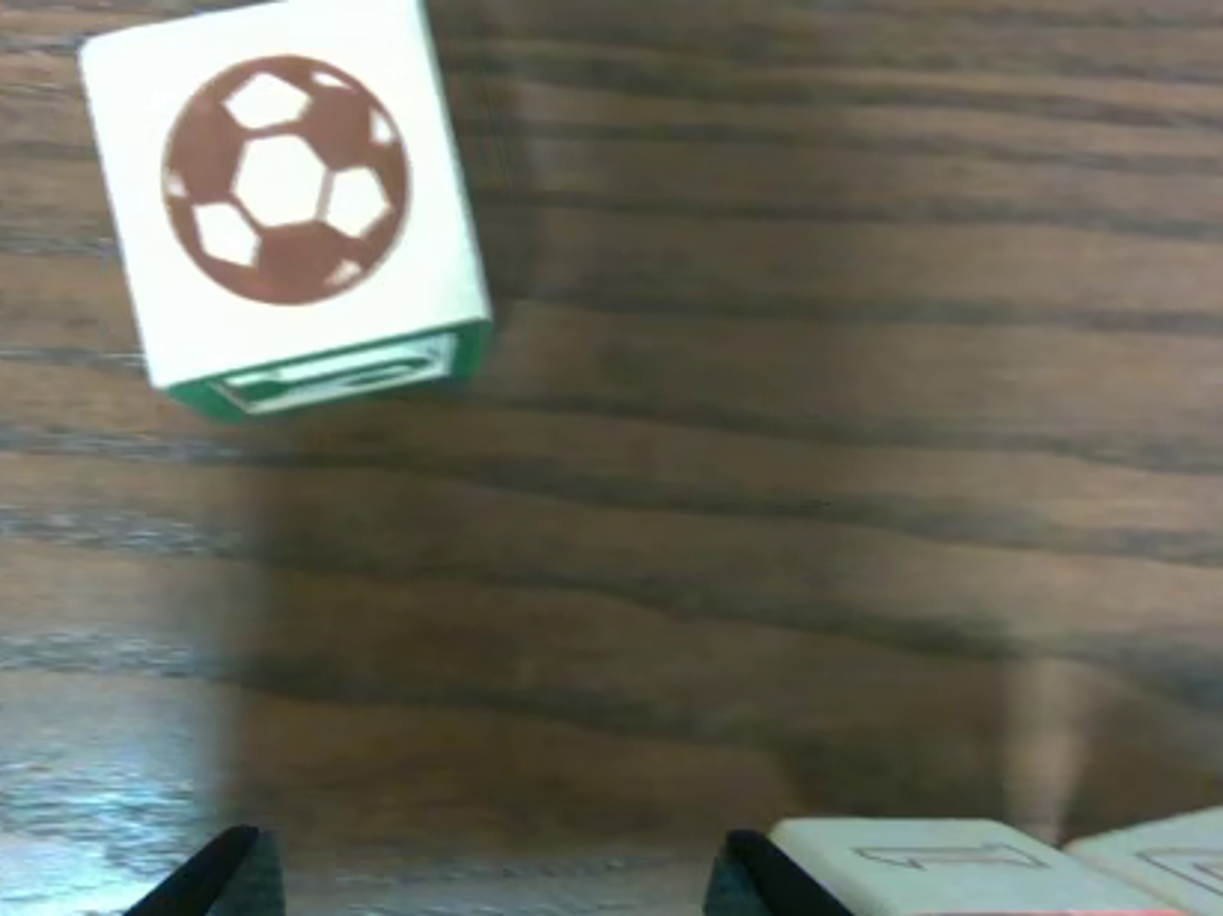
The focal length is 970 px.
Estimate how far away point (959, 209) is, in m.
0.12
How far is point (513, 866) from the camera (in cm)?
11.3
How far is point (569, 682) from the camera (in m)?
0.11
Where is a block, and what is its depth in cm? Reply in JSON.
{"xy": [284, 179], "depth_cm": 8.2}
